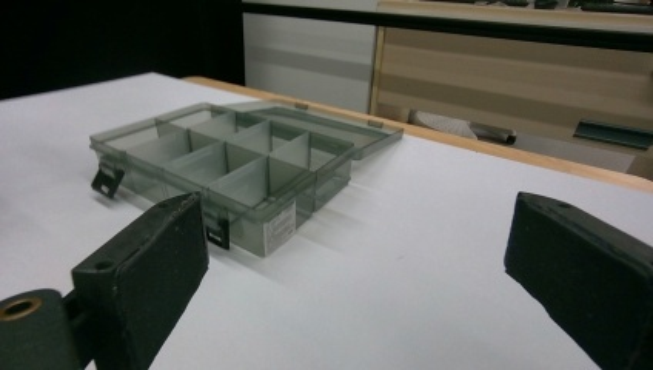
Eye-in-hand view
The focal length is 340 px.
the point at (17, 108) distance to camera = 44.9 cm
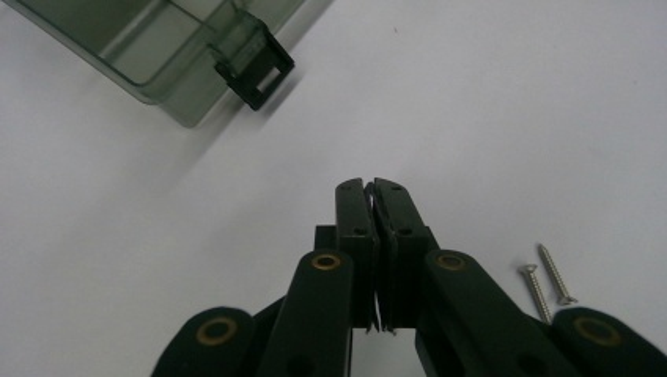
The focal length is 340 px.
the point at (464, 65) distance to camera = 15.8 cm
